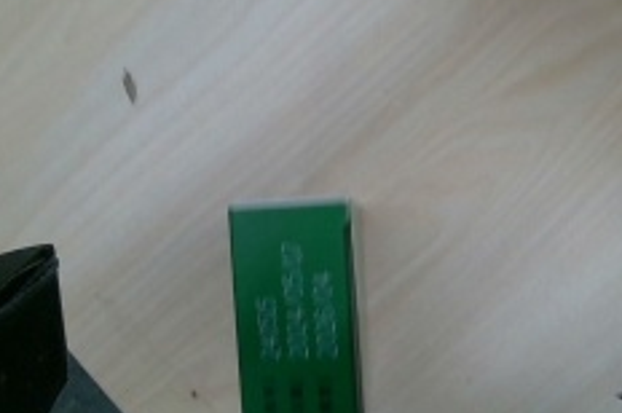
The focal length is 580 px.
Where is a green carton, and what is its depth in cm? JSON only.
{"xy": [298, 384], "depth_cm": 13.2}
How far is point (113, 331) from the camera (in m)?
0.288
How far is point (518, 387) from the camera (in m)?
0.265
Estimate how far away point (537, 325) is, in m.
0.263
